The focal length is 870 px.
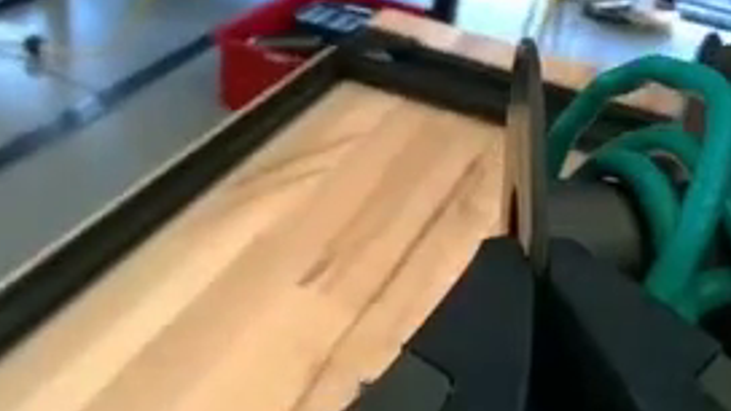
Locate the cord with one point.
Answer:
(697, 202)

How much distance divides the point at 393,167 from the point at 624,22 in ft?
9.61

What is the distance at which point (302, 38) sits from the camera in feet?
7.89

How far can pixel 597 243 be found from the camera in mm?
119

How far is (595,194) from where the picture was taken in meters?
0.13

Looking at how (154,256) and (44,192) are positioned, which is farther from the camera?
(44,192)

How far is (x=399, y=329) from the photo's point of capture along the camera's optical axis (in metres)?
0.51

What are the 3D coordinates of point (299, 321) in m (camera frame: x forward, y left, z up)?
(0.502, 0.036, -0.064)

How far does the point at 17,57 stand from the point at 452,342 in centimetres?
269.7

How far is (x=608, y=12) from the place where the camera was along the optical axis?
10.875ft

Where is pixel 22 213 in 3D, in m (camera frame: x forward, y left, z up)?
(1.922, 0.727, -0.013)

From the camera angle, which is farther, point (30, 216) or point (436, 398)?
point (30, 216)

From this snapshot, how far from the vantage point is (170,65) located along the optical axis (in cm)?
259.4

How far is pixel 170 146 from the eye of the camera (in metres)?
2.21

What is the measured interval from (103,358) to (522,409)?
431 millimetres

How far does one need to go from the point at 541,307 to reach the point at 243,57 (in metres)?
2.30

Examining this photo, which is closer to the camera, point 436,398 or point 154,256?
point 436,398

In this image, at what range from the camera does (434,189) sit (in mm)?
630
